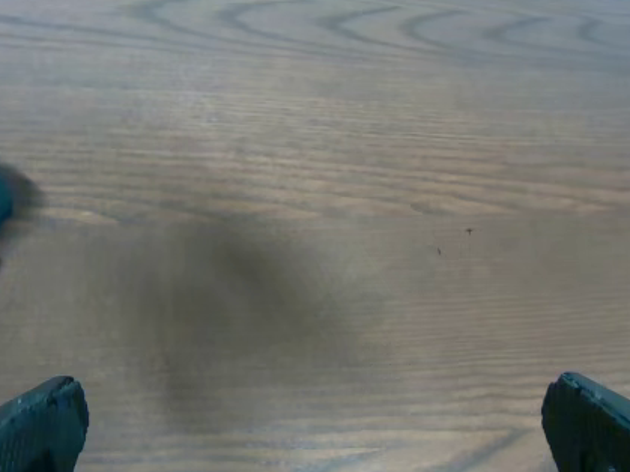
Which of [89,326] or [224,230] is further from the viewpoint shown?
[224,230]

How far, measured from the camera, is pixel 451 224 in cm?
42.5

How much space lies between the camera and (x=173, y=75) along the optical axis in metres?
0.457

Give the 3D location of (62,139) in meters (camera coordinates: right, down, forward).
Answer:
(-0.210, -0.081, 0.403)

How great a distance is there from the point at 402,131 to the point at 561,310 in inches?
8.38

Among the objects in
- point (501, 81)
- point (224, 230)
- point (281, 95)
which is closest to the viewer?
point (224, 230)

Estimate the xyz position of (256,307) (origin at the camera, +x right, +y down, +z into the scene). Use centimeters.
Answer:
(-4.3, 5.2, 35.9)

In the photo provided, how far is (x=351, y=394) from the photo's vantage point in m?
0.340

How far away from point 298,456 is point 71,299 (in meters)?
0.188

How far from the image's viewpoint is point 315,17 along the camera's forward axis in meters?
0.532

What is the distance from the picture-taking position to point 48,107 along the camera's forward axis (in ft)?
1.366

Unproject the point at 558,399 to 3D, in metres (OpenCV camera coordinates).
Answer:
(0.046, 0.031, 0.092)

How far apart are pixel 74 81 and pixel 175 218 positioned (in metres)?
0.172

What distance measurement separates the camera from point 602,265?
42.9cm

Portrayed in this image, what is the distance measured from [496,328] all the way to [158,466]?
0.858 ft

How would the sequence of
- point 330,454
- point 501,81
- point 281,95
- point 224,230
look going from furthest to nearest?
point 501,81
point 281,95
point 224,230
point 330,454

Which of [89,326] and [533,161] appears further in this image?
[533,161]

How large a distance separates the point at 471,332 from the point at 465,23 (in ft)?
1.262

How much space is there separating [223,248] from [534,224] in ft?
0.910

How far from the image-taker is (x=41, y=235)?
0.360 m

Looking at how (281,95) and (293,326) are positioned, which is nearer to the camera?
(293,326)

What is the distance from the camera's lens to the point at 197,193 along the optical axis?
399mm

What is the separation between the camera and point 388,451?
32.6cm
